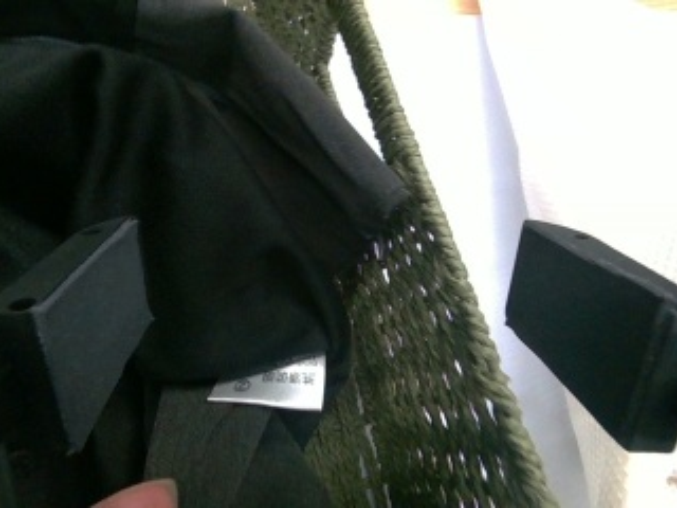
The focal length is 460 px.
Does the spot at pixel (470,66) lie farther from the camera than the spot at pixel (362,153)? Yes.
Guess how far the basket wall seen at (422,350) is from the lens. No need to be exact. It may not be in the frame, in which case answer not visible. 0.18m.
